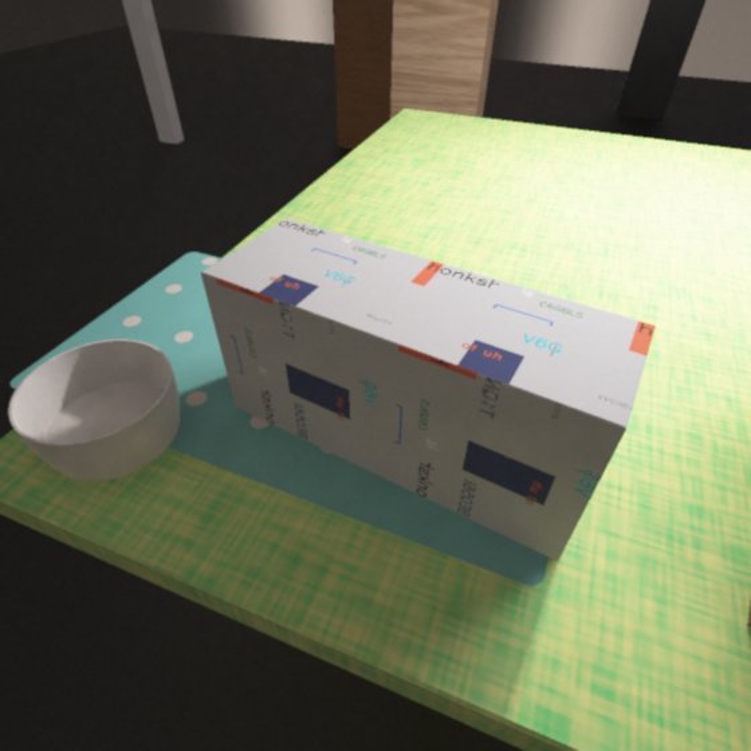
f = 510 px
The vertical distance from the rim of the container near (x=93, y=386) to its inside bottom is 38 millimeters.
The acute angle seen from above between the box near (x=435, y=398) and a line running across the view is 30 deg.
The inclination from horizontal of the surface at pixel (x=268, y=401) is 90 deg.
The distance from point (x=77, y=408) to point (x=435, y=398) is 279 millimeters.
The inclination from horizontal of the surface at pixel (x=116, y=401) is 0 deg.
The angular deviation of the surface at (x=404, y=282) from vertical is 90 deg.
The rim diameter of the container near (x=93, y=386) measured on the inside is 99 millimeters.
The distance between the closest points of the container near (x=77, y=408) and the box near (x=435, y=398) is 36 millimeters.
